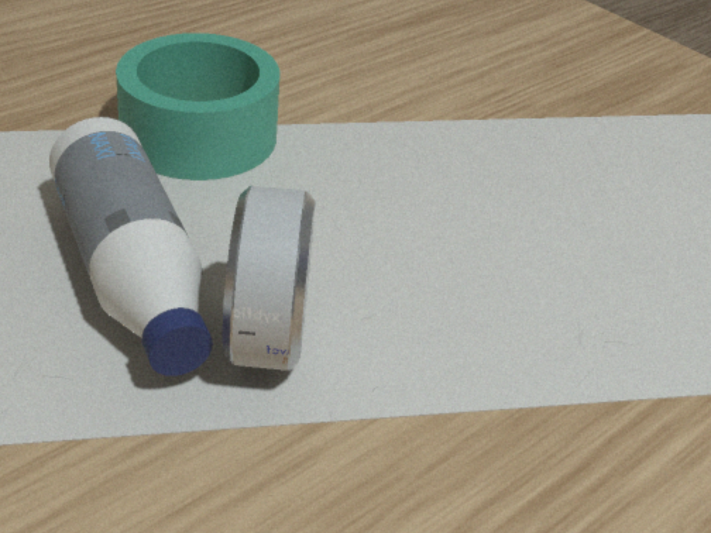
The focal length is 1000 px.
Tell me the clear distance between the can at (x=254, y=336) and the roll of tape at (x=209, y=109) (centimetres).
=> 10 centimeters
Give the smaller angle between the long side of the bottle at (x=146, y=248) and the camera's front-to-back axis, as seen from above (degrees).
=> 29°
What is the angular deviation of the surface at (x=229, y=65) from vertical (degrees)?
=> 0°
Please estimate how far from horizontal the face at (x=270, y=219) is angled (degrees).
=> 12°
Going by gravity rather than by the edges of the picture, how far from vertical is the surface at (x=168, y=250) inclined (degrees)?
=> 61°
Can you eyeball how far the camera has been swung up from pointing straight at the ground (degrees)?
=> 51°
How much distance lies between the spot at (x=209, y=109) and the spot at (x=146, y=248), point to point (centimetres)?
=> 14 centimeters
